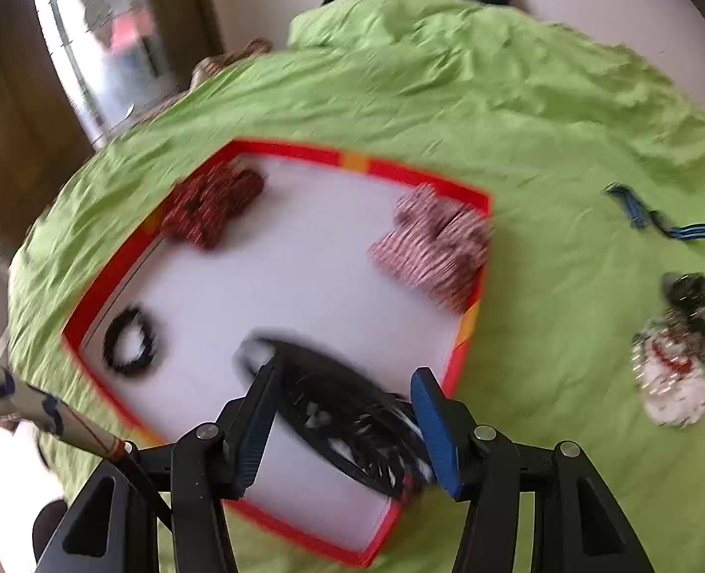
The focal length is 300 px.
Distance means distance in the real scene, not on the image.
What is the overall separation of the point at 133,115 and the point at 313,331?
3.429 ft

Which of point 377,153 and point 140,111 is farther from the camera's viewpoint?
point 140,111

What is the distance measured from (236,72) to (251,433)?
0.616m

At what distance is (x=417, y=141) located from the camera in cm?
31.1

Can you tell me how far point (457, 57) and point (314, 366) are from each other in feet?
1.615

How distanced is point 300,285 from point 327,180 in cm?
11.6

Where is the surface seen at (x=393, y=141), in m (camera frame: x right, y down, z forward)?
(0.047, -0.164, 0.312)

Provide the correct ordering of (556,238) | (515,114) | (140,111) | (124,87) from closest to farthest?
(556,238) < (515,114) < (124,87) < (140,111)

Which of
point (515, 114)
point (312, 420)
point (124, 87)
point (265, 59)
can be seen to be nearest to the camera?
point (312, 420)

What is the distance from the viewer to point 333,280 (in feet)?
0.666

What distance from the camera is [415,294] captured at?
19.4 centimetres

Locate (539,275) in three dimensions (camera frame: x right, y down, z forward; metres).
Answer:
(0.146, -0.010, 0.204)

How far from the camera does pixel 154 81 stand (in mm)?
675

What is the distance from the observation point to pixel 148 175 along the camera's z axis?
296mm

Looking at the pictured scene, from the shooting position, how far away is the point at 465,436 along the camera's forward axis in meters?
0.074

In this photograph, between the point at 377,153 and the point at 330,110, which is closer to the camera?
the point at 377,153

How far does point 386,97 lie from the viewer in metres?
0.378

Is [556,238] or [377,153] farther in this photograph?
[377,153]

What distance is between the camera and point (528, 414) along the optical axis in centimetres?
15.0

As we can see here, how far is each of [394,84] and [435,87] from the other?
66 millimetres

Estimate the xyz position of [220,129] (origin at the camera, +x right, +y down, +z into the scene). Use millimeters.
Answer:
(-176, -212, 340)

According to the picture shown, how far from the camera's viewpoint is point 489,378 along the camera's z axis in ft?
0.543

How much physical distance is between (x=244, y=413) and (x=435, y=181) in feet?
0.736
